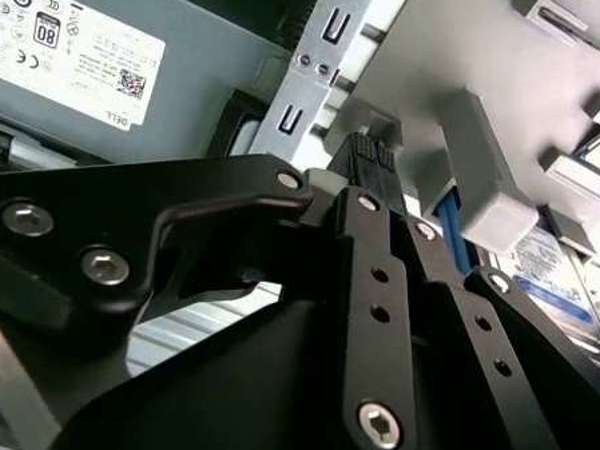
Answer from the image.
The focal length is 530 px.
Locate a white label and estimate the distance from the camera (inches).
(561, 274), 12.9in
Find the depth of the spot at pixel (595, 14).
Roughly 12.1in.
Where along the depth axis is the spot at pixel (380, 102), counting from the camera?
The camera is 14.1in from the spot at pixel (380, 102).
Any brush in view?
nope
